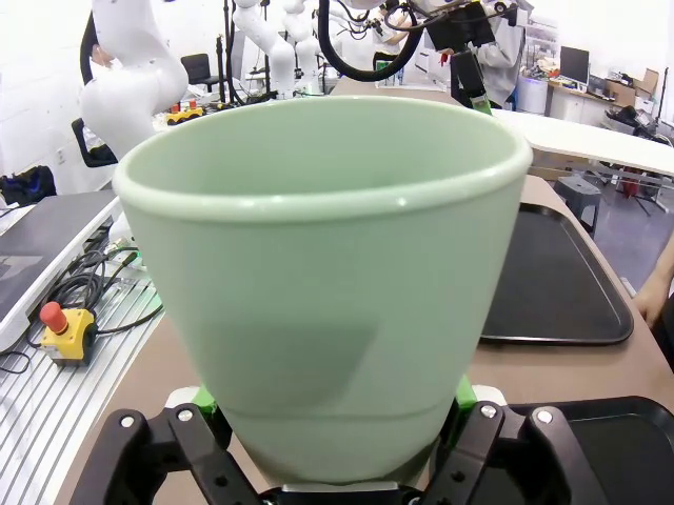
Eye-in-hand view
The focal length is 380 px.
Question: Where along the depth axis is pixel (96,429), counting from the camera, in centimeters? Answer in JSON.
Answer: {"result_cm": 27}

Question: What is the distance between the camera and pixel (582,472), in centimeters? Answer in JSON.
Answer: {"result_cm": 7}

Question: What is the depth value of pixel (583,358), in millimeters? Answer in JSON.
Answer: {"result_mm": 343}

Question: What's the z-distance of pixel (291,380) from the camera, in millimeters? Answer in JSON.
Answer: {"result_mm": 67}

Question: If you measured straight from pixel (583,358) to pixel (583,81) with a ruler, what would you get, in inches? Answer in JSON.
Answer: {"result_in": 144}

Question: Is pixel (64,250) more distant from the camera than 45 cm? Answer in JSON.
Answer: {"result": true}

